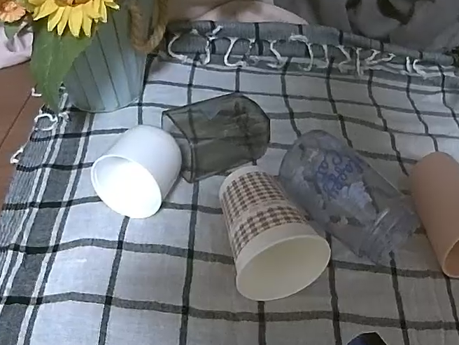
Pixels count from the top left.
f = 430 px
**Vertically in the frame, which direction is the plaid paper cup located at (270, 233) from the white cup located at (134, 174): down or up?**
down

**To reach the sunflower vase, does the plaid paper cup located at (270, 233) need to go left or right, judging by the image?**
left

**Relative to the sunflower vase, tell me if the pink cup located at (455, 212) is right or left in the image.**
right

